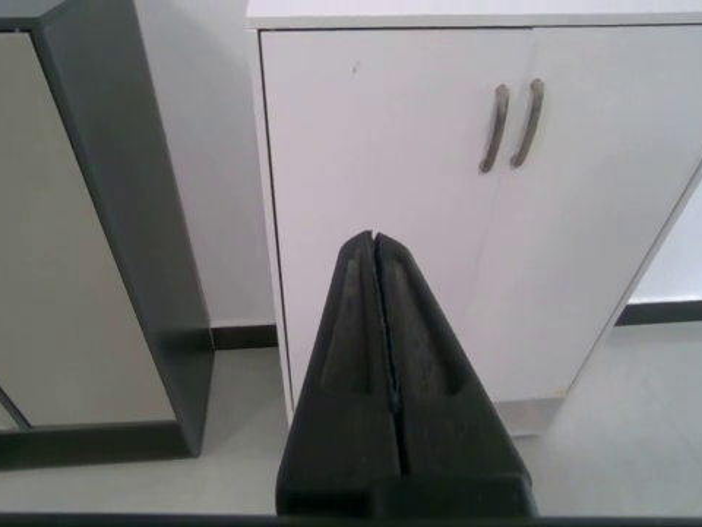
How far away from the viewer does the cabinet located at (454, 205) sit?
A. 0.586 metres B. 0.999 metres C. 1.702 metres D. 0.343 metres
A
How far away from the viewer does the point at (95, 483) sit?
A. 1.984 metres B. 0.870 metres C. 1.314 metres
B
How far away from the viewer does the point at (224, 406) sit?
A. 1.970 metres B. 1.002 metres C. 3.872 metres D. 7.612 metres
B
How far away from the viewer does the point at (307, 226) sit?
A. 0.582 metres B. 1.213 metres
A
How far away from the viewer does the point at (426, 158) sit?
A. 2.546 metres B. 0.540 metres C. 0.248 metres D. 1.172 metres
B
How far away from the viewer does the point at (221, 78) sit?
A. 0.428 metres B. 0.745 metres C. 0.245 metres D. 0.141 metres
B
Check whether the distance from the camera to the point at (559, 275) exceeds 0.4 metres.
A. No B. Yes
B
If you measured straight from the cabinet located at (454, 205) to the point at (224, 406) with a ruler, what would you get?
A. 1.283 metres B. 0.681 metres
B
